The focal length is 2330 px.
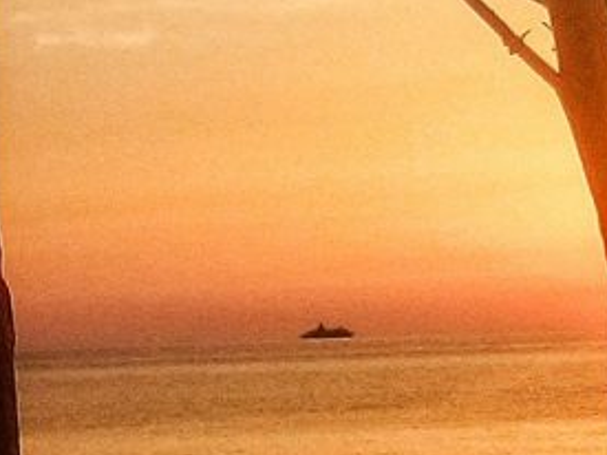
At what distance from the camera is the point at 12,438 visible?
15.1 meters

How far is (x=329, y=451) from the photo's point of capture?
71.0 metres

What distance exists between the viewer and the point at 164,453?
72009 millimetres

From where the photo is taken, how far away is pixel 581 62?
34.8 ft

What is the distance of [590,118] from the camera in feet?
34.9

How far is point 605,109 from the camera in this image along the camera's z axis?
34.9 ft
